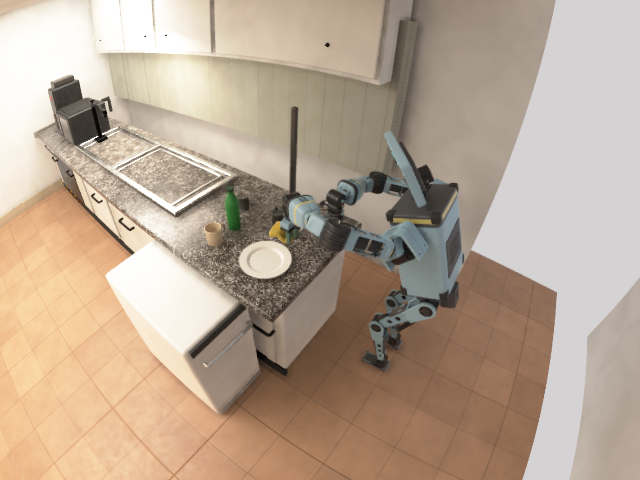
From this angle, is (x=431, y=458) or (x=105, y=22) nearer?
(x=431, y=458)

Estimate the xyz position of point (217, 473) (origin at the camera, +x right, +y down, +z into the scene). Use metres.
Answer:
(-0.600, 1.366, 1.519)

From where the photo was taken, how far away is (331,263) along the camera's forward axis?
1866 mm

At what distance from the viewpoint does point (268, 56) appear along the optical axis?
1.887 metres

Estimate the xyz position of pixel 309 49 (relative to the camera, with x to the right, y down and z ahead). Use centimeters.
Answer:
(-6.2, -112.1, 170.9)

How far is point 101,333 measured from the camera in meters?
2.116

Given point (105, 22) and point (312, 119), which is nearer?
point (312, 119)

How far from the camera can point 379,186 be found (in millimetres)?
1644

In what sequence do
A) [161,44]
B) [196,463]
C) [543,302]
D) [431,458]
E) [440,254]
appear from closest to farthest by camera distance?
[440,254], [196,463], [431,458], [161,44], [543,302]

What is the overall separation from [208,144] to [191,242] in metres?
2.081

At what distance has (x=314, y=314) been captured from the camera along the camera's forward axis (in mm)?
2005

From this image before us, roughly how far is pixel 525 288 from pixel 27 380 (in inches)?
176.01

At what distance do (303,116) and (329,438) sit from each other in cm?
216.0

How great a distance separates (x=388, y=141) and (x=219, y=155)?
2525 mm

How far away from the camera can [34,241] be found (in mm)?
2768

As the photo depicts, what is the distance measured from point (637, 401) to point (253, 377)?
2549mm

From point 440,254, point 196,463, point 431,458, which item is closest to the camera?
point 440,254

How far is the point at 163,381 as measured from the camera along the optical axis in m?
1.922

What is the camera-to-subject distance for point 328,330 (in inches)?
92.96

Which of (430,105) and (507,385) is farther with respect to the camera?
(507,385)

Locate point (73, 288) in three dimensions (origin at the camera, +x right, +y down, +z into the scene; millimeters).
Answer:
(-2252, 443, 2391)

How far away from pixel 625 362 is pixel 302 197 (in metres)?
2.524

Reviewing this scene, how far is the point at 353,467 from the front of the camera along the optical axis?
1.616m
